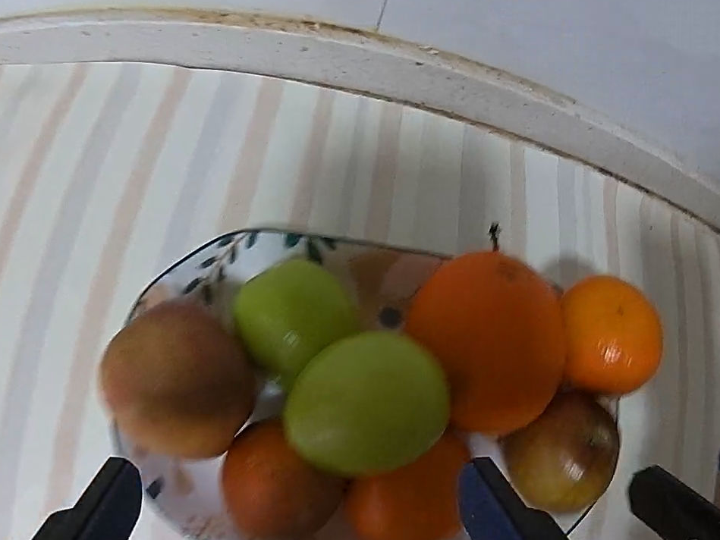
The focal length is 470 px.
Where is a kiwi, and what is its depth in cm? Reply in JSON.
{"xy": [177, 378], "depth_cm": 16.3}
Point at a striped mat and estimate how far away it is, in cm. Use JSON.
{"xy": [6, 245], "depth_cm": 24.3}
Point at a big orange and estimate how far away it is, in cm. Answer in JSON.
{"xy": [488, 343], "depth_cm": 17.4}
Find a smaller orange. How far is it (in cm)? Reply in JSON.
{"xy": [613, 332], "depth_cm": 18.1}
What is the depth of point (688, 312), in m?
0.273
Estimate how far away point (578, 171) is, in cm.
28.3
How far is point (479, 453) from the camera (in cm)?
23.3
